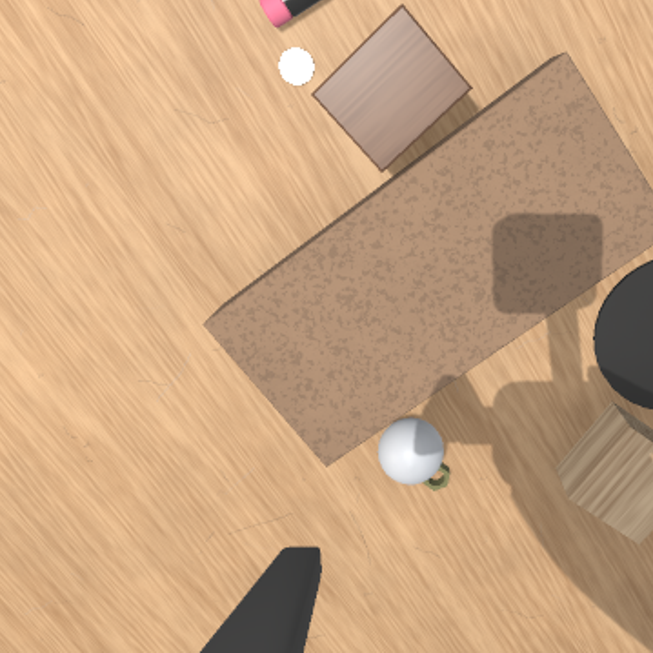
the block located at <626, 473> left-right relation to gripper ... right
the box located at <444, 262> horizontal offset from tool tip (millimeters; use signs: + is right) ... -7
lateral and vertical end effector move to the block located at <391, 88> (millimeters; positive means right and up) ... -33, 83
finger-to-nut gap (millimeters) ... 320
axial distance tip to the coin located at <297, 66> (millimeters) ... 287
the coin located at <297, 66> vertical displacement from fingertip boresight, wrist camera (millimeters; count up as positive) ... 95
the ball side relative to gripper (left/right) ... left
